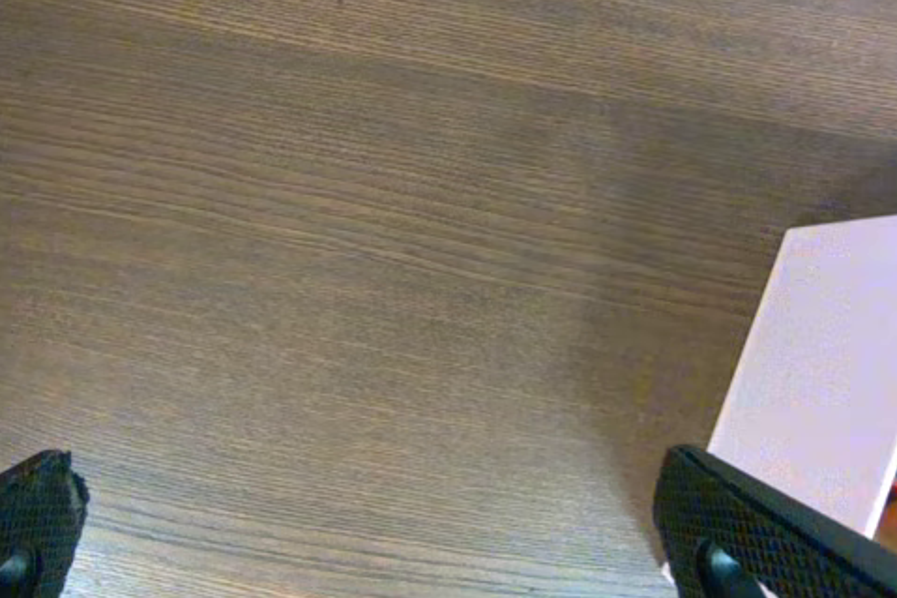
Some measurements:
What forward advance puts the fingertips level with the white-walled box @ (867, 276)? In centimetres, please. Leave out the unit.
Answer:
14.4
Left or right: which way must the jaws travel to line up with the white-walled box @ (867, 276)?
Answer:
right
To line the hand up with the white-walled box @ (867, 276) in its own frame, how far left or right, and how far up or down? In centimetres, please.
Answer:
right 19.9, down 3.8
